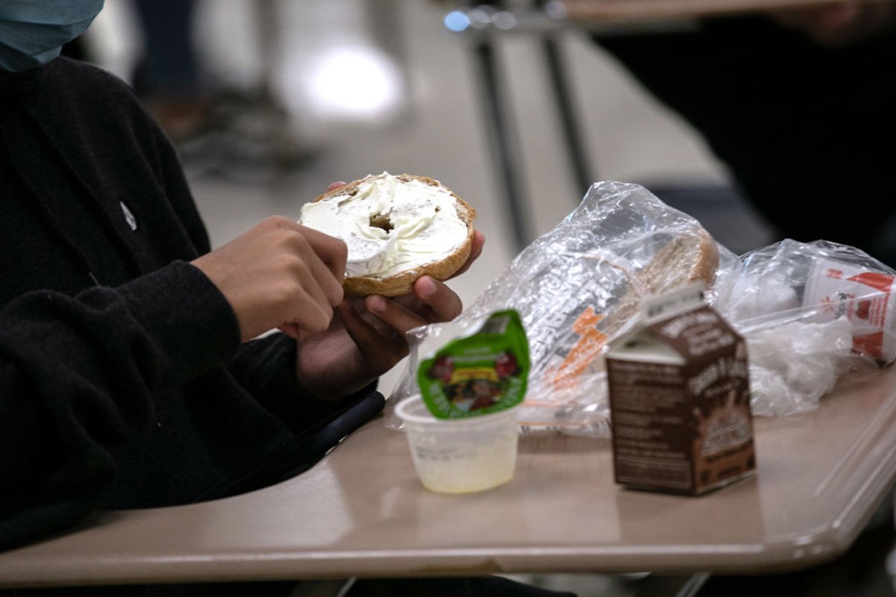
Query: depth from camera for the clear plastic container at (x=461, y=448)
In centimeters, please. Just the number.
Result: 90.0
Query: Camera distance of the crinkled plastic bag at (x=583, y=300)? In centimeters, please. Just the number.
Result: 102.7
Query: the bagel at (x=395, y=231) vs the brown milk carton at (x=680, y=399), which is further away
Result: bagel
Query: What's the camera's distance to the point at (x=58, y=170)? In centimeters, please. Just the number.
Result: 111.3
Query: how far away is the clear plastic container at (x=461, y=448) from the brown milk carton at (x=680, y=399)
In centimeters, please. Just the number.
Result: 11.7
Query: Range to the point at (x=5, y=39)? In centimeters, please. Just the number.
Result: 106.7
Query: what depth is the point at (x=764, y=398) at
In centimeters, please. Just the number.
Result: 96.5
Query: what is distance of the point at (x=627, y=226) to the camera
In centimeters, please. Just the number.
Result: 107.4
